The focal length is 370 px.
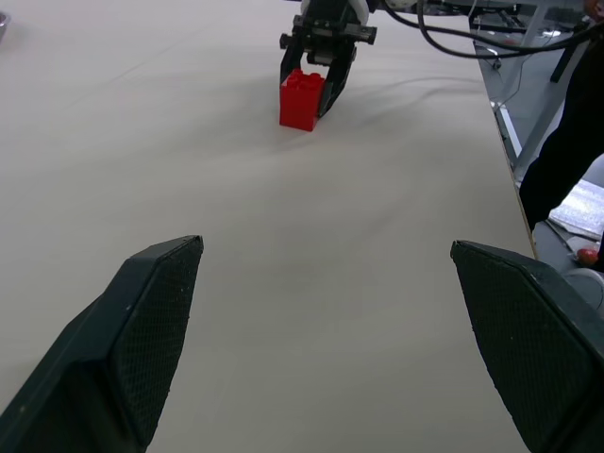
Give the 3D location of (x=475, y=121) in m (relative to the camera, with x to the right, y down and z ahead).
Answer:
(0.178, -0.110, 0.380)

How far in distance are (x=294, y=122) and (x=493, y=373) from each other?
296 mm

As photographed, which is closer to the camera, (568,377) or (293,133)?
(568,377)

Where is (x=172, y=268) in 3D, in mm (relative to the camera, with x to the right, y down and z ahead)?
(-28, 9, 79)

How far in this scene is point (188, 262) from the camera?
9.1 cm

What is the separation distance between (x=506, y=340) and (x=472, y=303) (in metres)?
0.016

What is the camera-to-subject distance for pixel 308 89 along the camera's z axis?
319 millimetres

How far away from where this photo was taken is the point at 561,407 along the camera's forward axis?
61 millimetres

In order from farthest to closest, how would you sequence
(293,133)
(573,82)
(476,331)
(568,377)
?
(573,82) > (293,133) > (476,331) > (568,377)

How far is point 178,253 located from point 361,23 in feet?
1.095

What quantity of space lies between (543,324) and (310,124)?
11.68 inches

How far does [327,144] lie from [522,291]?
0.270m

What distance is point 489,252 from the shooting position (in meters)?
0.087

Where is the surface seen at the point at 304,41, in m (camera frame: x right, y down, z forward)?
(0.002, -0.174, 0.343)

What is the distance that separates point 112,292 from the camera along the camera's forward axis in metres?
0.065

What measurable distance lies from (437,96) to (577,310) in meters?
0.404

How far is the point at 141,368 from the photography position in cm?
6.5

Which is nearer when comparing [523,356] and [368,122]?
[523,356]

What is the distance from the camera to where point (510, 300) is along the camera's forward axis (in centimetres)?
7.5

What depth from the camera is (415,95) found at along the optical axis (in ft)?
1.355

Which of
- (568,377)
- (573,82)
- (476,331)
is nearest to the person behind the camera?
(568,377)

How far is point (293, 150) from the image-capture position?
316 mm

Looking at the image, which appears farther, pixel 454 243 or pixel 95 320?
pixel 454 243
